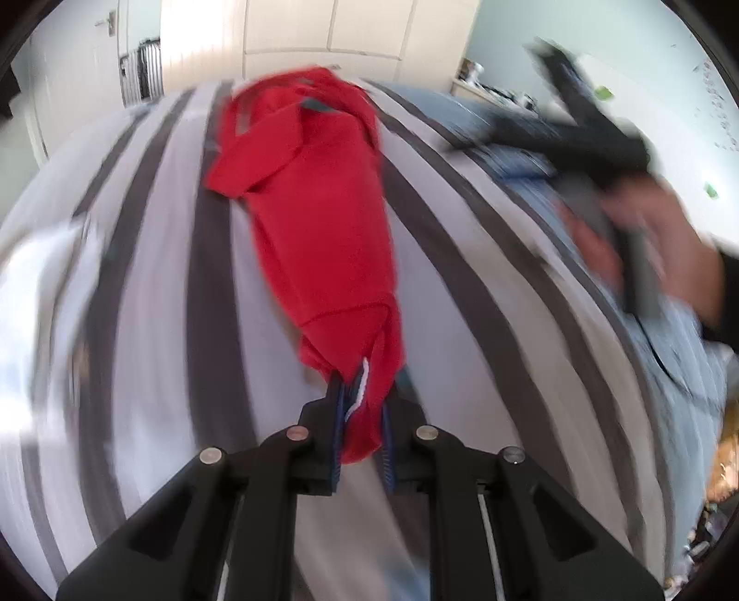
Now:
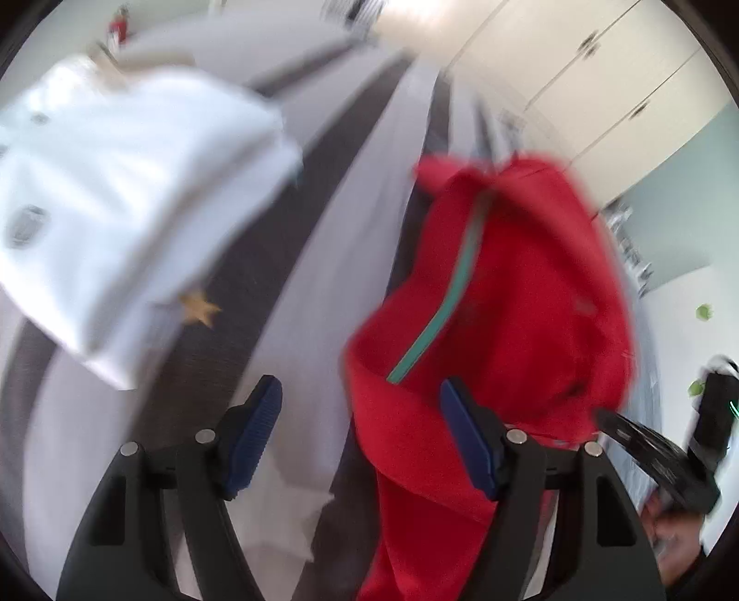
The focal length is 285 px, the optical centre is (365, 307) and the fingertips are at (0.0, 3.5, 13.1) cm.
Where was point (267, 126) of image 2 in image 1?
[73, 239]
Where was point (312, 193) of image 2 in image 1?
[121, 252]
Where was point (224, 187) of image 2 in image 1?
[66, 294]
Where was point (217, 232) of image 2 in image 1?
[76, 316]
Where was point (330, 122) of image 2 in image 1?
[125, 194]
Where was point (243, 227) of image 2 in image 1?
[87, 304]
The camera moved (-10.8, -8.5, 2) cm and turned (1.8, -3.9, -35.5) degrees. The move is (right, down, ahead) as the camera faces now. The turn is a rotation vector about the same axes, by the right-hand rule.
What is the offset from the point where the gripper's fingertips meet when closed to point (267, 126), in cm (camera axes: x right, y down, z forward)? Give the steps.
Match in image 1: (73, 239)
Lens distortion: too large to triangulate
Depth ≈ 15.1 cm
Right of the camera ≈ -6.4 cm
Down from the camera ≈ -11.9 cm
From the fingertips = (right, down, depth) − fingertips = (-6.4, -11.9, 15.1) − (0.0, 3.5, 13.1) = (-6.4, -15.4, 2.0) cm
Would the fingertips close on that exact spot? no
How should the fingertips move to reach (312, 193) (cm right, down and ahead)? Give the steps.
Match in image 1: (121, 252)
Lens distortion: too large to triangulate
Depth ≈ 18.7 cm
Right of the camera ≈ -3.7 cm
Down from the camera ≈ -8.0 cm
From the fingertips = (right, down, depth) − fingertips = (-3.7, -8.0, 18.7) − (0.0, 3.5, 13.1) = (-3.7, -11.5, 5.6) cm
Would the fingertips close on that exact spot? no
